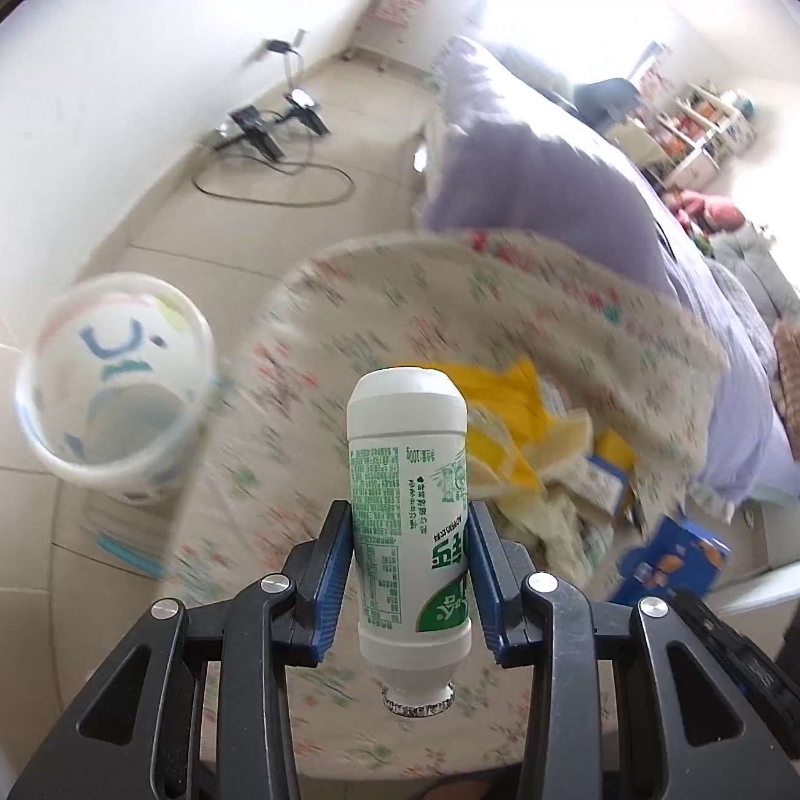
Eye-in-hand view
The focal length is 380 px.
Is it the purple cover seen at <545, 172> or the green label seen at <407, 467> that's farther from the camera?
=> the purple cover
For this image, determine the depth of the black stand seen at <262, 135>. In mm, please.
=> ~800 millimeters
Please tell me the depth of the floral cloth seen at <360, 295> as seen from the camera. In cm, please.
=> ~34.0 centimeters
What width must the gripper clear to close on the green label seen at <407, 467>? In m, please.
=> ~0.031 meters
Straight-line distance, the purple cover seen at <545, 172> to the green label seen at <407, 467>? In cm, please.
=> ~32.0 centimeters
